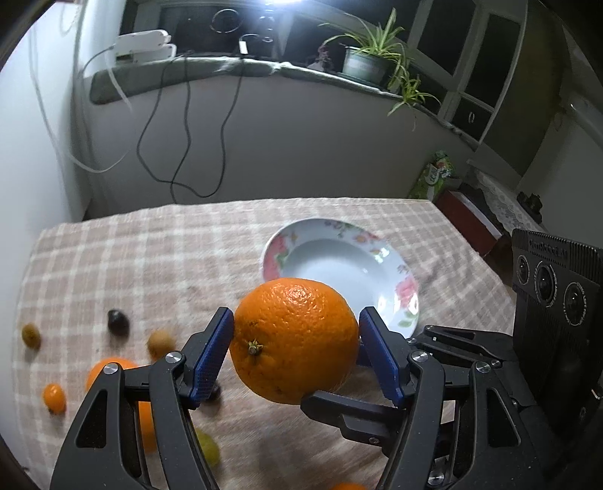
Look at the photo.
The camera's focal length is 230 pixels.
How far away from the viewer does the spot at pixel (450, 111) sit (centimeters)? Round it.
150 centimeters
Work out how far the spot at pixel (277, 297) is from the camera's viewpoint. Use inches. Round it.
4 inches
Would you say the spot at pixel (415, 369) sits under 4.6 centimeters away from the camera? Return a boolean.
false
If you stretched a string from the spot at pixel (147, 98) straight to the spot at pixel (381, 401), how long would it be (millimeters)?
617 millimeters
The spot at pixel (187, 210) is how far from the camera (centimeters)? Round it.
29 centimeters
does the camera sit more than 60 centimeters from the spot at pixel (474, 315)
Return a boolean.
false
